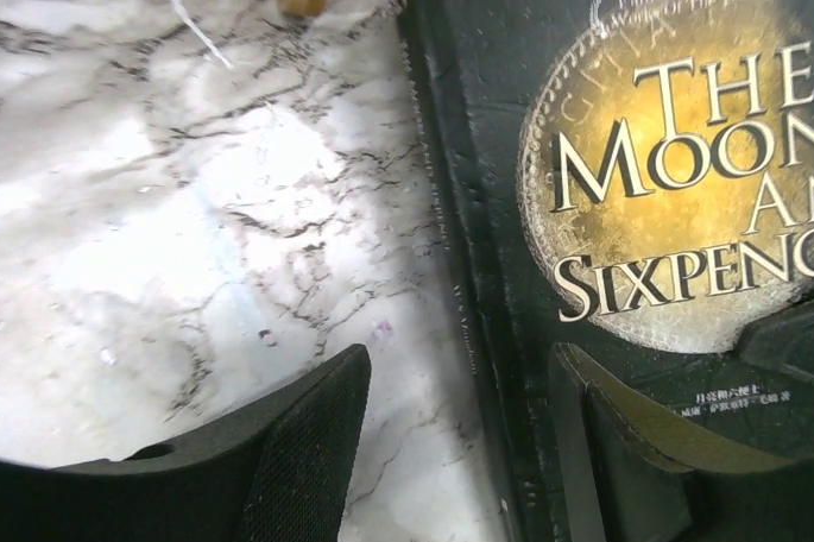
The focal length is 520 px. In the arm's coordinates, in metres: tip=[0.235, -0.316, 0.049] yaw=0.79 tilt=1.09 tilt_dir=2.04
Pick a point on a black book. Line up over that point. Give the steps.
Black book: pixel (707, 186)
Spot straight below the gripper: (406, 355)
Offset right in the image ≈ 0.060 m
Offset up in the image ≈ 0.049 m
Image right, in the arm's axes = (cos(yaw), sin(yaw)) = (cos(0.79), sin(0.79)) = (0.704, 0.710)
Image up, in the arm's axes = (-sin(yaw), cos(yaw)) = (-0.710, 0.704)
Move = offset right × image right + offset up × image up = 0.060 × (0.704, 0.710) + 0.049 × (-0.710, 0.704) = (0.007, 0.077) m
Goal = tip + move = (0.235, -0.316) + (0.007, 0.077) = (0.242, -0.239) m
Length of the move = √(0.007² + 0.077²) = 0.077 m
Lined up already (within 0.02 m)? 0.077 ≥ 0.02, so no
